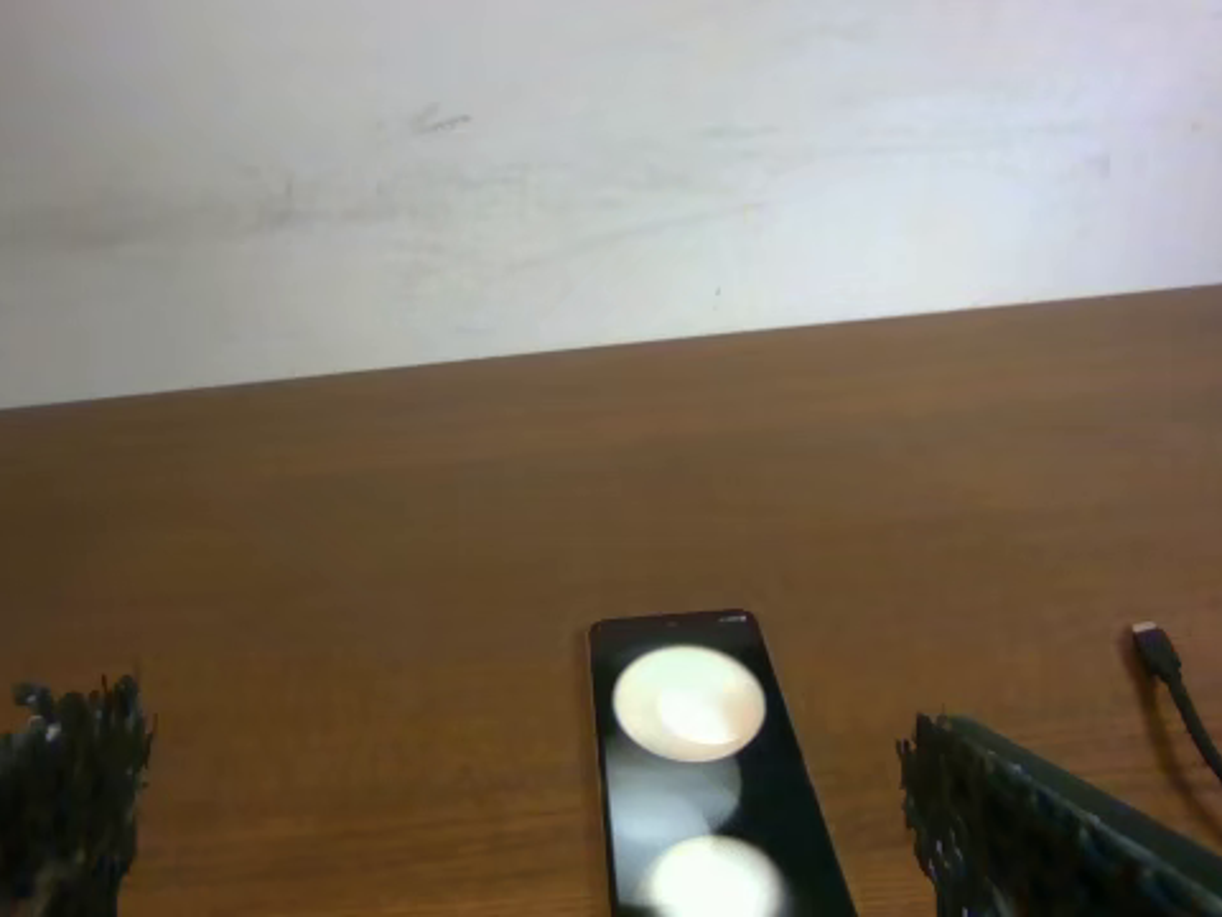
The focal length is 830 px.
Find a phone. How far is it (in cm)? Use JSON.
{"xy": [711, 813], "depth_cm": 27.2}
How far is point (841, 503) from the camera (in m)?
0.42
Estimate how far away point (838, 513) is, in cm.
41.5
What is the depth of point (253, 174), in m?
0.56
